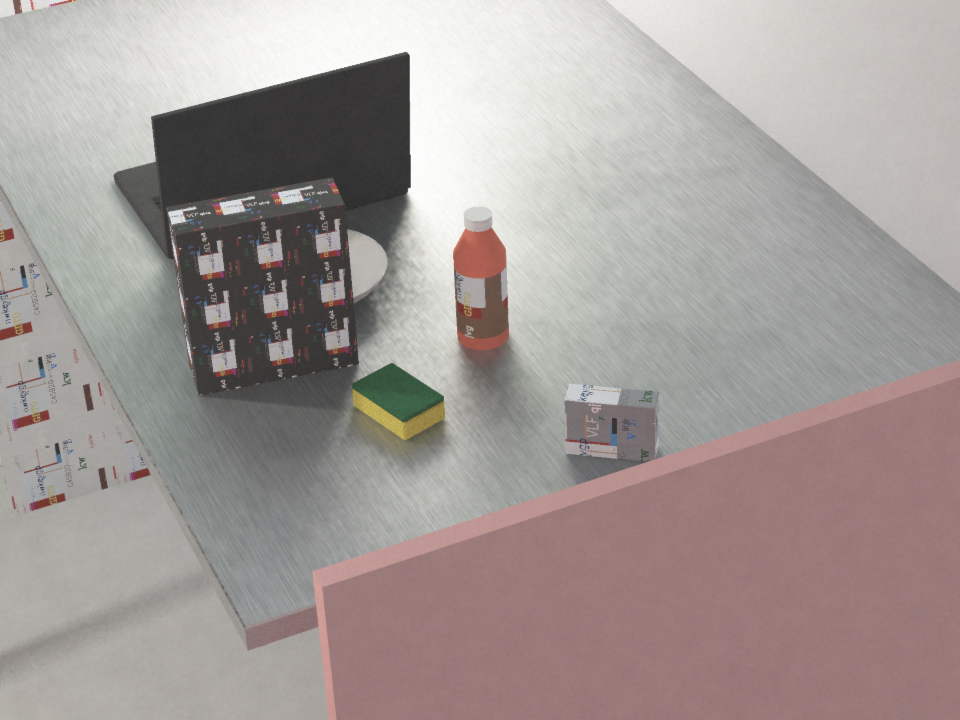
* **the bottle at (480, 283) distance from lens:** 7.3ft
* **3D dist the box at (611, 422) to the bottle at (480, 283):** 0.8ft
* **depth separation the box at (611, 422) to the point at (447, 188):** 1.5ft
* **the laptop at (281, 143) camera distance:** 7.9ft
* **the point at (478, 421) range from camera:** 7.1ft
